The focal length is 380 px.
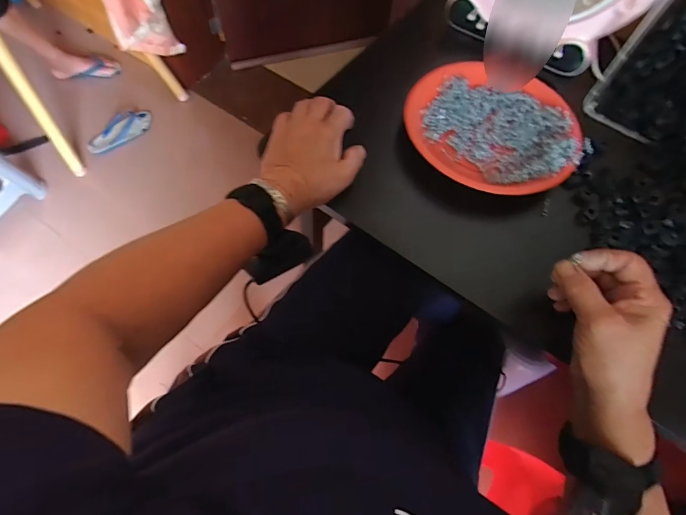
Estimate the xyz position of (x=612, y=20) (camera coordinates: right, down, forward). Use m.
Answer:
(0.310, -0.272, 0.438)

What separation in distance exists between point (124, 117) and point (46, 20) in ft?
2.207

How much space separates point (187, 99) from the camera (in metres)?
1.444

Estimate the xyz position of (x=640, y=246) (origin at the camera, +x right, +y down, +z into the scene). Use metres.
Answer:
(0.305, -0.012, 0.391)

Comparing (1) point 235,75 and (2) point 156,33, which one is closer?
(2) point 156,33

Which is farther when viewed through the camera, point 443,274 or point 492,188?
point 443,274

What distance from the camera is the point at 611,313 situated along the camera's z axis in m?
0.285

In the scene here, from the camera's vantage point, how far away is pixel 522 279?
1.324ft

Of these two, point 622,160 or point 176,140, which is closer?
point 622,160

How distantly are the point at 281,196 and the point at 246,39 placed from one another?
4.548 feet

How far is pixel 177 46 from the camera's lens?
1.288m

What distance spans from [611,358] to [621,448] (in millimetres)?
69

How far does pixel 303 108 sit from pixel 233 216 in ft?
0.530

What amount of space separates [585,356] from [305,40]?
1478 millimetres

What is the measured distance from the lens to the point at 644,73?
1.535ft

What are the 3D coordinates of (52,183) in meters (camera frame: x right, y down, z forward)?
(-1.002, -0.254, 1.316)

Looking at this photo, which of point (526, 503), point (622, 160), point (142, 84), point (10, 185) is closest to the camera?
point (622, 160)

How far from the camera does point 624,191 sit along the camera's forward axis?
42.2 cm

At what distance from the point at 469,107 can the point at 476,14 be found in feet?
0.505

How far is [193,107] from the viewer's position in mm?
1466

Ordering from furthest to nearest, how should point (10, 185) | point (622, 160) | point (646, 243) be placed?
point (10, 185) > point (622, 160) > point (646, 243)

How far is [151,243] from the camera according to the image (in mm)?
310

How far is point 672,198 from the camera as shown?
410 millimetres
